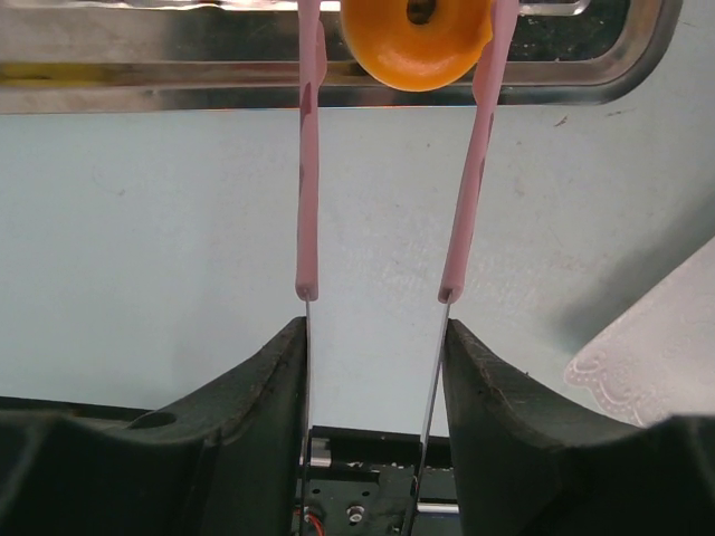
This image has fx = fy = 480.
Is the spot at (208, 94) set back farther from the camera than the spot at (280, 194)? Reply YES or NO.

NO

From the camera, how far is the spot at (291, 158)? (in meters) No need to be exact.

~0.25 m

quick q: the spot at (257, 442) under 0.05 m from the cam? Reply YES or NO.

NO

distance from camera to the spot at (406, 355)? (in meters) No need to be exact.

~0.33 m

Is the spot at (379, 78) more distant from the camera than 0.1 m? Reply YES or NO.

YES

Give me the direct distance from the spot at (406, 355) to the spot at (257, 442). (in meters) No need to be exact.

~0.25 m

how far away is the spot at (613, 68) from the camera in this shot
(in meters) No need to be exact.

~0.23 m

